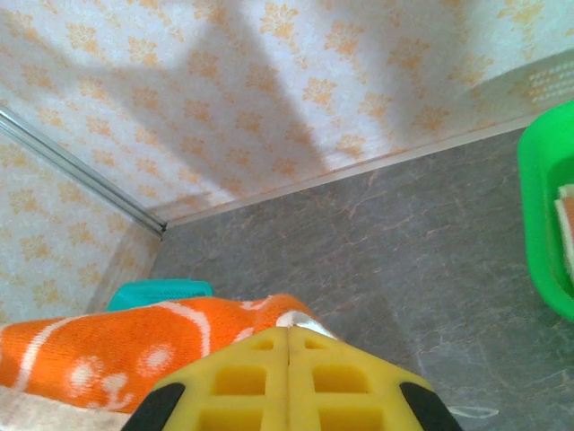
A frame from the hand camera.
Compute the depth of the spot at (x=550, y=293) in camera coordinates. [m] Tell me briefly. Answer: Around 0.302 meters.
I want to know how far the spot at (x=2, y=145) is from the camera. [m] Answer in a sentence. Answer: The depth is 0.678 meters.
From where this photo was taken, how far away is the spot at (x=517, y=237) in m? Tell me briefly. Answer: Roughly 0.433 meters from the viewpoint.
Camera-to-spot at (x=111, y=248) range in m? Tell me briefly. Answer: Close to 0.831 meters.
